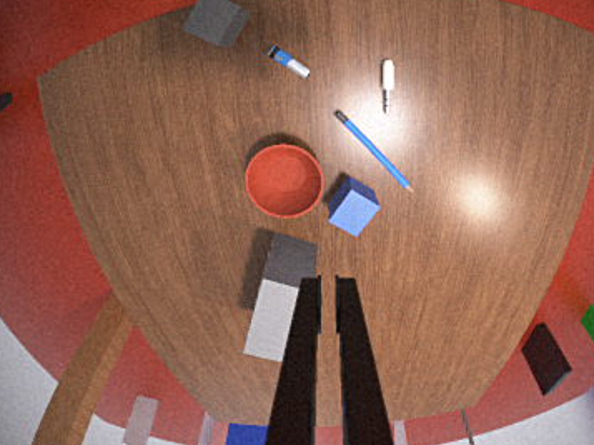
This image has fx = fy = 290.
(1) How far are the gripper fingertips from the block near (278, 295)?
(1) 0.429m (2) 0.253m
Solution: (2)
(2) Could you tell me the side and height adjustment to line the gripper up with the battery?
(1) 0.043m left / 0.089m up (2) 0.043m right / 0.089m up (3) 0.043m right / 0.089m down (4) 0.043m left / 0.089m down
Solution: (1)
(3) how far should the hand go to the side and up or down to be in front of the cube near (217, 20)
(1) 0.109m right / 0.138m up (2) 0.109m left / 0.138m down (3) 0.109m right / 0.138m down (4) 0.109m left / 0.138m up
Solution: (4)
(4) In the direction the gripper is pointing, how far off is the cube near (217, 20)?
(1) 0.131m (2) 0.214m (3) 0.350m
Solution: (2)
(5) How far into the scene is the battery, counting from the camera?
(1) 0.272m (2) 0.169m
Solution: (1)
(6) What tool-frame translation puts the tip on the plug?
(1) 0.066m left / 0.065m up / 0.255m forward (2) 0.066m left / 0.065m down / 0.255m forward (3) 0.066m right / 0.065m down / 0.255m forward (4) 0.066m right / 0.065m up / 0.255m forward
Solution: (4)
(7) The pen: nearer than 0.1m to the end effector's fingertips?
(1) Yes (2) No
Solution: (2)
